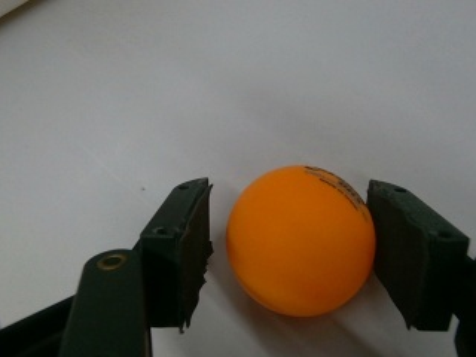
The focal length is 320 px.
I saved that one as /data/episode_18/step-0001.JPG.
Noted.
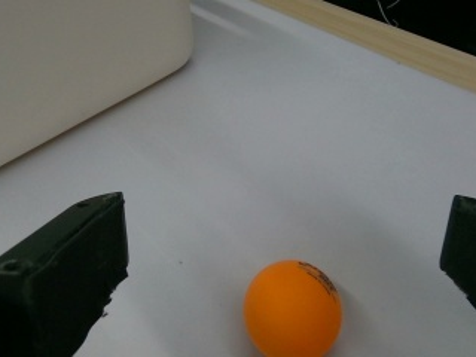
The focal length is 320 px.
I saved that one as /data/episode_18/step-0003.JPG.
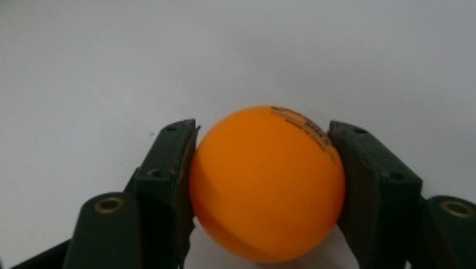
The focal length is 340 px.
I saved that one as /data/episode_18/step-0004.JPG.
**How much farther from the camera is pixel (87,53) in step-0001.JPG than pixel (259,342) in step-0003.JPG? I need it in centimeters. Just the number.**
3.7

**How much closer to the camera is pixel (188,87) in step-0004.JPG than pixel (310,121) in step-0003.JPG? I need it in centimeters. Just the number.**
8.5

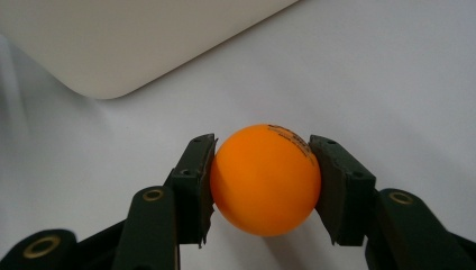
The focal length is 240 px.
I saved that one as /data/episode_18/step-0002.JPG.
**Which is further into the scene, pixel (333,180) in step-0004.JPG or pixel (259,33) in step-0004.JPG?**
pixel (259,33) in step-0004.JPG

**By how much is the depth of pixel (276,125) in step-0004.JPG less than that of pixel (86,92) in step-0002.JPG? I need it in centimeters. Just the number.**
9.0

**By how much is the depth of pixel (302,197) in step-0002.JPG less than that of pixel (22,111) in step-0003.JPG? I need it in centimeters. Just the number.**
12.8

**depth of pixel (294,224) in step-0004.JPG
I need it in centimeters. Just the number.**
7.0

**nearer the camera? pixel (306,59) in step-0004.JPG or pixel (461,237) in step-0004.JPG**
pixel (461,237) in step-0004.JPG

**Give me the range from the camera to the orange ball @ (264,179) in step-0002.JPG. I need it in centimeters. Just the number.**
6.6

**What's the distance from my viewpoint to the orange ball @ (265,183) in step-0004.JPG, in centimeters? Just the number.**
6.8

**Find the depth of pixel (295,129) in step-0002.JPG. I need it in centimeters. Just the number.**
15.1

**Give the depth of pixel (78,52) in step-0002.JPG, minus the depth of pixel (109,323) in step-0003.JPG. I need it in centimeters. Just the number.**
-2.1

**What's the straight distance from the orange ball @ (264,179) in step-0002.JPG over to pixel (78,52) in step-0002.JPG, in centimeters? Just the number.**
12.9

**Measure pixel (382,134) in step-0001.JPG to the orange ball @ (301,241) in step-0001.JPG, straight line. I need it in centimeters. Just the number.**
7.1

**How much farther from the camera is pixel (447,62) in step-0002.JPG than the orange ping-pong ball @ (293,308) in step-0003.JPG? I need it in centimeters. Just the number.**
4.2

